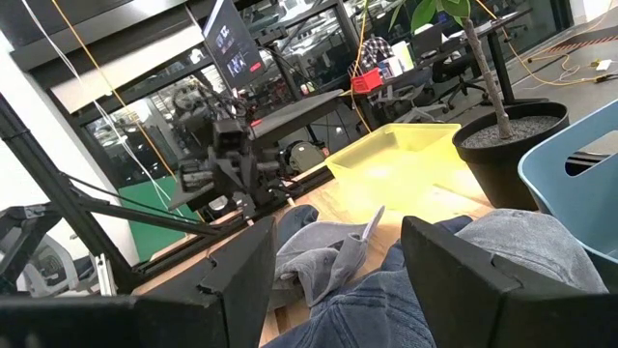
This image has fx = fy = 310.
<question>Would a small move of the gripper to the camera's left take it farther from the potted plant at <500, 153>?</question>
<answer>yes</answer>
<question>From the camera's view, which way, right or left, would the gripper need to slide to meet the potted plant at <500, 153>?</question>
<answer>right</answer>
